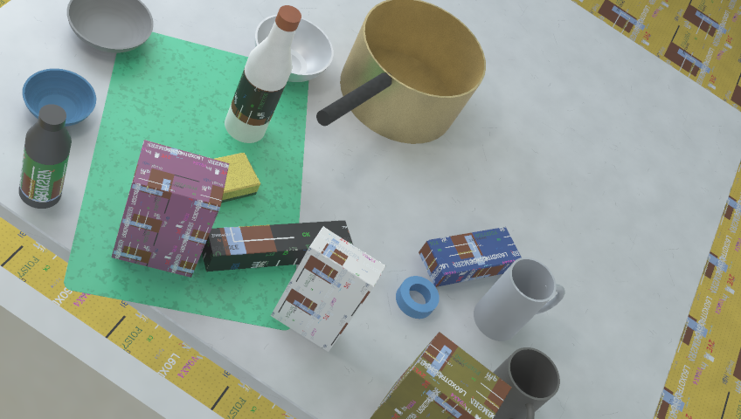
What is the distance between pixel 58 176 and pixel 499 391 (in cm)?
58.6

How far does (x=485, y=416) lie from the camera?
1126mm

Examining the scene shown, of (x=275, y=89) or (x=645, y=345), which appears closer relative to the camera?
(x=275, y=89)

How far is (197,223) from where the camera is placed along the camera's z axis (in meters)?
1.17

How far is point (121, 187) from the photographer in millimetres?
1302

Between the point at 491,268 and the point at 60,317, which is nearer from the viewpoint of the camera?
the point at 60,317

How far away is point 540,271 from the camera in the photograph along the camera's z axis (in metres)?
1.34

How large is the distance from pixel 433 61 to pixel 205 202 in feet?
2.03

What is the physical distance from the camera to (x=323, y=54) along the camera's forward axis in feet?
5.03

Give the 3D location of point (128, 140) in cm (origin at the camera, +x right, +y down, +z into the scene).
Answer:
(-32.9, -9.4, 134.9)

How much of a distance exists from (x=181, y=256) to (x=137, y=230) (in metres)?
0.07

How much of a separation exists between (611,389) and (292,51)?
2.279ft

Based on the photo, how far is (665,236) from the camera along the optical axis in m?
1.61

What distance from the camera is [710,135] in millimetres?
1808

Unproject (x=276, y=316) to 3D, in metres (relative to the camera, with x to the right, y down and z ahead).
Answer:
(-0.120, 0.136, 1.265)

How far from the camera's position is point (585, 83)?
5.796ft

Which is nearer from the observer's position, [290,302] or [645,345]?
[290,302]
